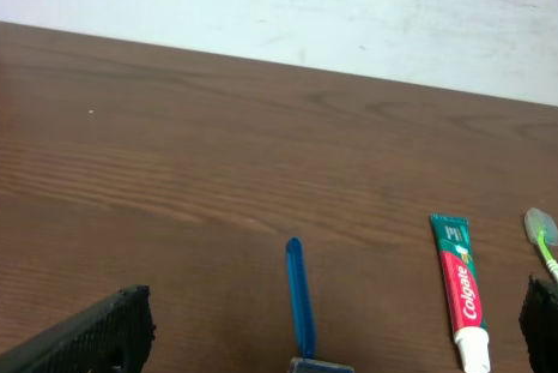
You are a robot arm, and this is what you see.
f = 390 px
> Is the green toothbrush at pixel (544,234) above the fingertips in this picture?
Yes.
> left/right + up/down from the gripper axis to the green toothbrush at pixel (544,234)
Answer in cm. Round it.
19 centimetres right; 14 centimetres down.
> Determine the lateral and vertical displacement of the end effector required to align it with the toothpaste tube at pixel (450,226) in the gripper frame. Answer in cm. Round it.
11 centimetres right; 13 centimetres down.
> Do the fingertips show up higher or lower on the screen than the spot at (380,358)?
Higher.
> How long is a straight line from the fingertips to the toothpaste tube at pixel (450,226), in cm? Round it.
27 centimetres.
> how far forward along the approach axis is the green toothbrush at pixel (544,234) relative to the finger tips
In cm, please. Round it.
21 centimetres.
